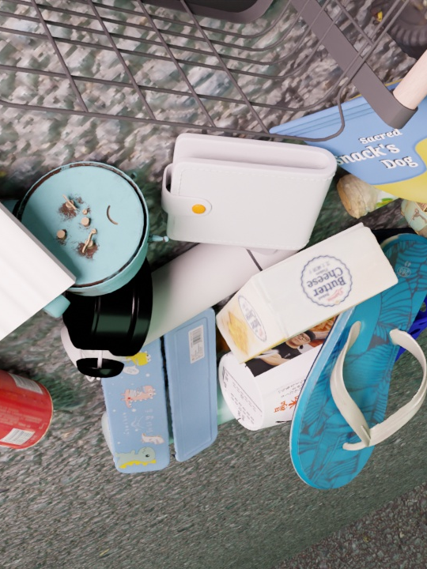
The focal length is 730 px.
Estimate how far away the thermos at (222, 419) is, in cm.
86.0
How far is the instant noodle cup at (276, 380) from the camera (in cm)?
79.4
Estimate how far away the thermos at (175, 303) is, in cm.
63.4
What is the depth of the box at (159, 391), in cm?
75.5
